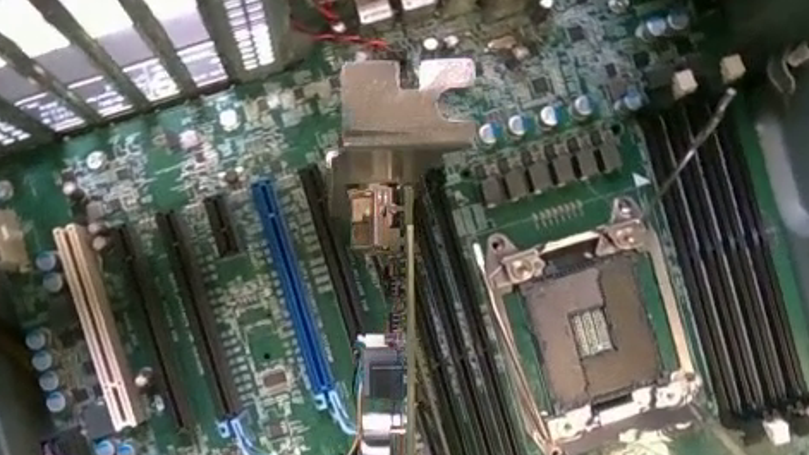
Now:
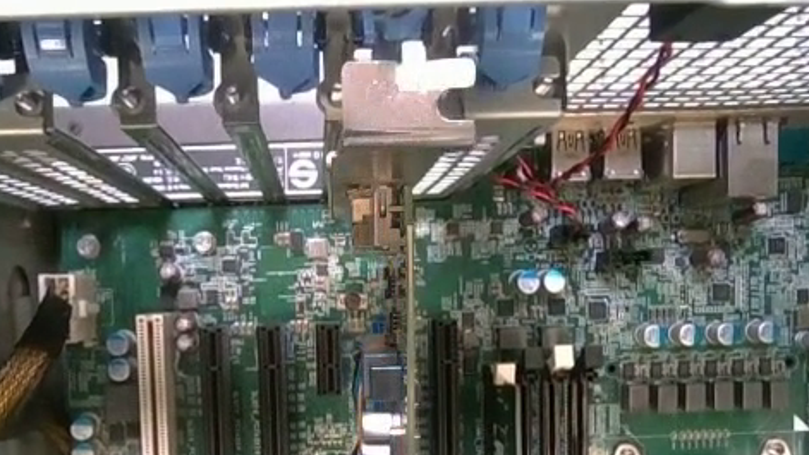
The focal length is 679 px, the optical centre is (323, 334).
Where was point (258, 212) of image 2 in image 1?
[135, 123]
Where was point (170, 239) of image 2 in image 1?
[69, 166]
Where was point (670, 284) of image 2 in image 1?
[495, 90]
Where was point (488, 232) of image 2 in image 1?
[329, 88]
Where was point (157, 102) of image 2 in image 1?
out of view
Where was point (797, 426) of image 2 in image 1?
[638, 182]
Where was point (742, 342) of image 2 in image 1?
[571, 122]
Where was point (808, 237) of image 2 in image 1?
[601, 19]
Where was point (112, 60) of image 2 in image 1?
out of view
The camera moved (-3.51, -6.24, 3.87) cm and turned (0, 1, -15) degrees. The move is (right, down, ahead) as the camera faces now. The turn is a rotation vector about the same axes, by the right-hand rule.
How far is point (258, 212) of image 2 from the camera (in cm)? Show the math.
Same point in image 1: (135, 123)
Lens distortion: small
Corrected for the turn = (135, 123) rotated by (0, -1, 15) degrees = (184, 79)
Parallax in y = 79 - 212 = -133 px
Pixels from centre = 79 - 334 = -255 px
Depth = (focal length × move down - pixels from centre × move ahead) / parallax = (679 × (-6.24) - (-255) × 3.87) / (-133) = (-4236.96 - (-986.85)) / (-133) = -3250.11 / (-133) = 24.4 cm
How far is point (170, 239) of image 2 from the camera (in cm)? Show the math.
Same point in image 1: (69, 166)
Lens distortion: small
Corrected for the turn = (69, 166) rotated by (0, -1, 15) degrees = (108, 103)
Parallax in y = 103 - 239 = -136 px
Pixels from centre = 103 - 334 = -231 px
Depth = (focal length × move down - pixels from centre × move ahead) / parallax = (679 × (-6.24) - (-231) × 3.87) / (-136) = (-4236.96 - (-893.97)) / (-136) = -3342.99 / (-136) = 24.6 cm
